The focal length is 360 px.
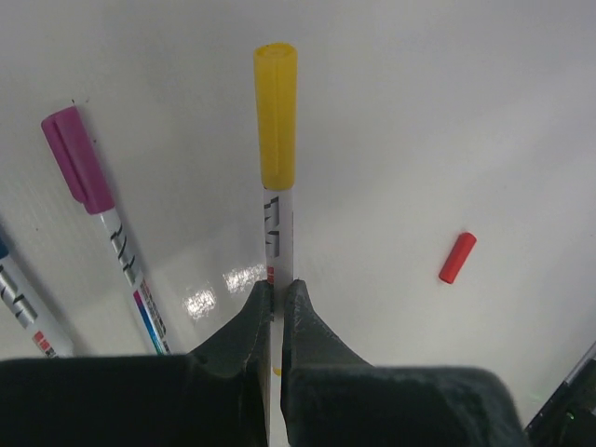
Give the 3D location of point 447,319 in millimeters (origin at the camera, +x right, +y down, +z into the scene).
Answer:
(121, 78, 300)

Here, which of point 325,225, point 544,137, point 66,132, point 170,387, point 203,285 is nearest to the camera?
point 170,387

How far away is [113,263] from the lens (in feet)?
0.517

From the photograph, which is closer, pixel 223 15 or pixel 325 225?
pixel 223 15

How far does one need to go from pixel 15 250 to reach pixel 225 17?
13.4 cm

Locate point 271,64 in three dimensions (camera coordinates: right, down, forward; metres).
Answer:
(-0.008, -0.043, 0.095)

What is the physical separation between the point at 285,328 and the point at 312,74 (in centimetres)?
14.8

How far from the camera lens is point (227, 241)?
0.187 m

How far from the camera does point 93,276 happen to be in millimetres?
156

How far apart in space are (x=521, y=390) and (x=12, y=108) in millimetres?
494

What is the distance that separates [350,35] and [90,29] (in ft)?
0.431

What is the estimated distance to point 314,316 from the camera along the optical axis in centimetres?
10.5

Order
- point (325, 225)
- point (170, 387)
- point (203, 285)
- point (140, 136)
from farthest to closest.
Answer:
1. point (325, 225)
2. point (203, 285)
3. point (140, 136)
4. point (170, 387)

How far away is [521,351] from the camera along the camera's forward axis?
38.0cm

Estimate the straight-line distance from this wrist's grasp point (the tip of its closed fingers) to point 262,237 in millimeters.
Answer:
54

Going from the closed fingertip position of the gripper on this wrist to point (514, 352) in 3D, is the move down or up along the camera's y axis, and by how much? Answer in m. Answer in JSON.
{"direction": "down", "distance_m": 0.106}

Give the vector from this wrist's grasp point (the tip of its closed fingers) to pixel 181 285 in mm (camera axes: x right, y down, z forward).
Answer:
(-52, 4, 29)

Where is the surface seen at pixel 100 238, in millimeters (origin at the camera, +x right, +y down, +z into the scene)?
(-87, 5, 154)

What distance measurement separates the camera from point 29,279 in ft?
0.474

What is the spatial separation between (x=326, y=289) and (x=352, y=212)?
50 mm

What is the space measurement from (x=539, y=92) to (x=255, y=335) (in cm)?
34.7

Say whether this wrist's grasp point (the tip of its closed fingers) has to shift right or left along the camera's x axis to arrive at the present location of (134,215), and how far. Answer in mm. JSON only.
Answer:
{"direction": "left", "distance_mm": 67}

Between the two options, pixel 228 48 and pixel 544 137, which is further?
pixel 544 137

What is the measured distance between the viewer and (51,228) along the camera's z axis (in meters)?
0.145

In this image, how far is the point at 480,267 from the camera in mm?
313

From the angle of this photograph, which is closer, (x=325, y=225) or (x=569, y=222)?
(x=325, y=225)

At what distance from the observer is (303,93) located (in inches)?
7.67
